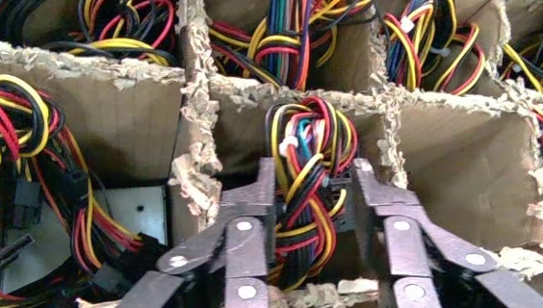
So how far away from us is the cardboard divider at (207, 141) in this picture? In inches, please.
Maybe 6.7 in.

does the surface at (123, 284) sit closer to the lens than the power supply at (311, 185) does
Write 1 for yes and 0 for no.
0

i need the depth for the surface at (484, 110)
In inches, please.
I'd estimate 8.7 in.

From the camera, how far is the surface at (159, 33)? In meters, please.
The depth is 0.191 m.

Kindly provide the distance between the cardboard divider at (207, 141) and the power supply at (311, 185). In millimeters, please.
I get 46 mm.

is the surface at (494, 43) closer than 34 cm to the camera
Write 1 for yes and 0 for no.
1

